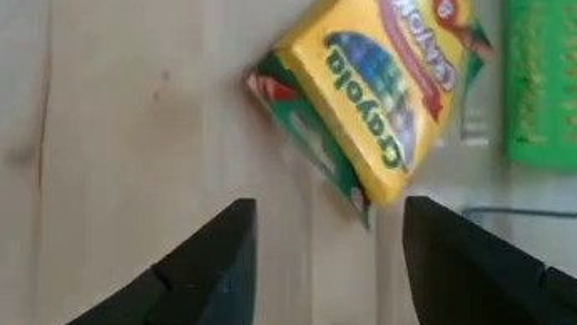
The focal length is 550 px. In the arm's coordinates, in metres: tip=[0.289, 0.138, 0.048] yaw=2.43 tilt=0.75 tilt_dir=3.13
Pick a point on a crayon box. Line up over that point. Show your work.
Crayon box: pixel (377, 82)
Spot straight below the gripper: (201, 217)
Offset right in the picture ≈ 0.064 m
Offset up in the picture ≈ 0.046 m
Picture right, in the arm's axes = (cos(yaw), sin(yaw)) = (cos(2.43), sin(2.43)) = (-0.757, 0.653)
Picture up, in the arm's axes = (-sin(yaw), cos(yaw)) = (-0.653, -0.757)
Move = offset right × picture right + offset up × picture up = 0.064 × (-0.757, 0.653) + 0.046 × (-0.653, -0.757) = (-0.078, 0.007) m
New position = tip + move = (0.289, 0.138) + (-0.078, 0.007) = (0.211, 0.145) m
Distance to move = √((-0.078)² + 0.007²) = 0.078 m
Lined up to begin with (within 0.02 m)? 0.078 ≥ 0.02, so no
